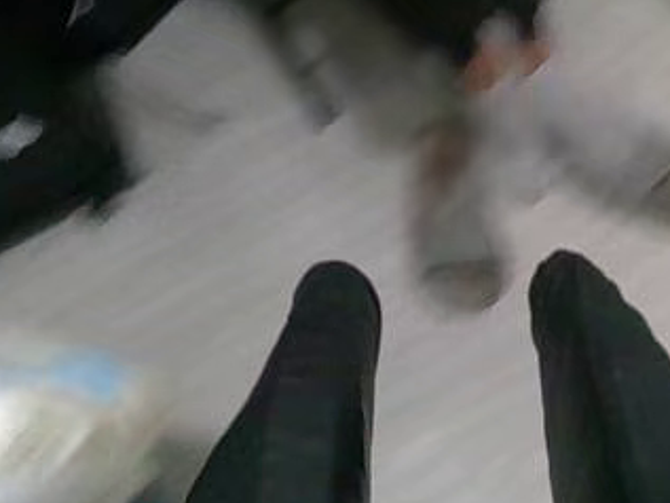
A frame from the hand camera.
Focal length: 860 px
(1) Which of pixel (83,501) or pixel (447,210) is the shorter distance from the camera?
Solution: pixel (83,501)
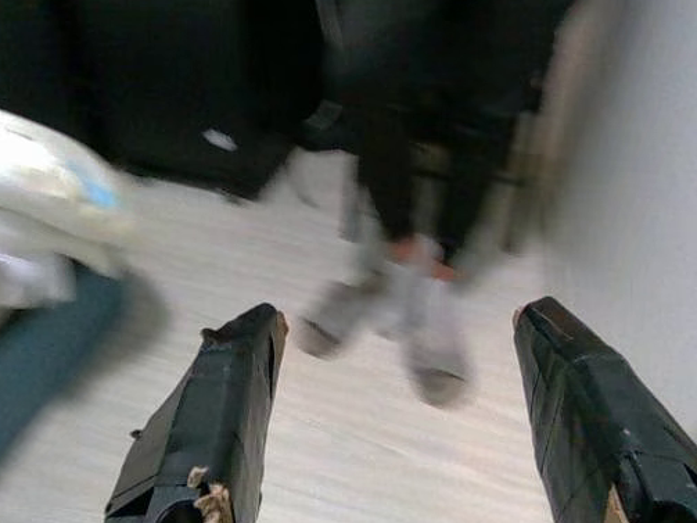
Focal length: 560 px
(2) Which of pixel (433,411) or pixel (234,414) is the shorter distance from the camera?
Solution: pixel (234,414)
